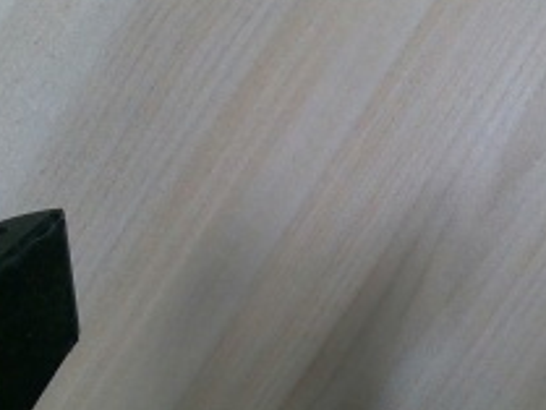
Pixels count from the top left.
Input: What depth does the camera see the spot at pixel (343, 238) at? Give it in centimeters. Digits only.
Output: 13.5
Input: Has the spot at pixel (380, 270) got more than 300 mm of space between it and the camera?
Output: No.
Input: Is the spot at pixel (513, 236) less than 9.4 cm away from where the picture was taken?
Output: No.
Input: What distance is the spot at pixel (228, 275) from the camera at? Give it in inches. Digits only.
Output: 5.2
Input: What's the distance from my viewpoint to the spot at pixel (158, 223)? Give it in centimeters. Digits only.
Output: 13.3
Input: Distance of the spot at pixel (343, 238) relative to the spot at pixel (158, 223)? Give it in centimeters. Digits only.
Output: 4.4
